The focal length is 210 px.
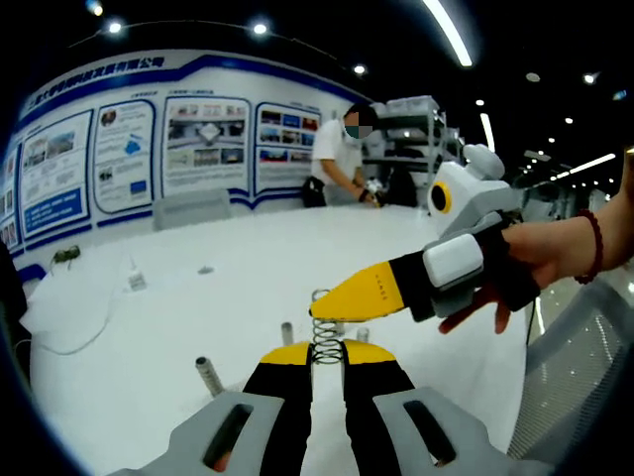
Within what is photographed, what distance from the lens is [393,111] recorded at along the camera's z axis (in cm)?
212.2

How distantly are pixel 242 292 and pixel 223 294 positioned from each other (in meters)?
0.037

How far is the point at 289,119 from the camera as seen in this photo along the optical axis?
2.250 m

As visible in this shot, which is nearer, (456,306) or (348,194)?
(456,306)

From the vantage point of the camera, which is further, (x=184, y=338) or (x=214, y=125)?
(x=214, y=125)

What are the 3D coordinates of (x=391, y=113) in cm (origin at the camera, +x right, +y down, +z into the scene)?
(83.1, -151.5, 202.9)

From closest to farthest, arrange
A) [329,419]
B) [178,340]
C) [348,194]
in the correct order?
[329,419], [178,340], [348,194]

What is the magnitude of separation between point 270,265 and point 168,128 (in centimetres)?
198.1

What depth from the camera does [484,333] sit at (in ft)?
0.761

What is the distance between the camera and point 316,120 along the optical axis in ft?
8.234

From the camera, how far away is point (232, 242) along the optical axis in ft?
2.117

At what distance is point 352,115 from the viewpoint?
4.270 feet

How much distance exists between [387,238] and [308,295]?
0.455 m

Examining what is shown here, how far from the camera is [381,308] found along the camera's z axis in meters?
0.099

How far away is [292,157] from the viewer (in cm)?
245.0

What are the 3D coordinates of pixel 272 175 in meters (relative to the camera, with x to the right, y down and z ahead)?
(-0.568, -0.800, 2.349)

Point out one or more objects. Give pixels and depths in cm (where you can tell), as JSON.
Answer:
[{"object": "person", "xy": [337, 160], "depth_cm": 144.4}, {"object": "spring", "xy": [326, 332]}]

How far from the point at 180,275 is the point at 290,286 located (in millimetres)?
265
